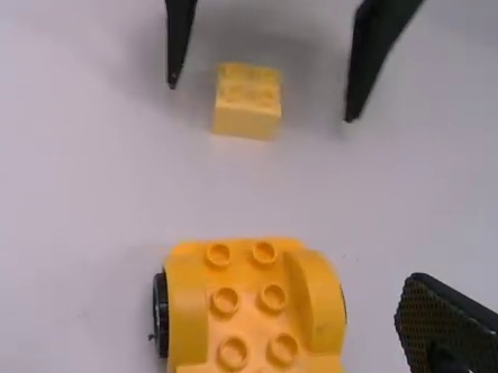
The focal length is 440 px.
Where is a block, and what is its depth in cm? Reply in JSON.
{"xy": [249, 101], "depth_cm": 21.3}
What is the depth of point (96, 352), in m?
0.149
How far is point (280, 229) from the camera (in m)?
0.190
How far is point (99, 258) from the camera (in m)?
0.172
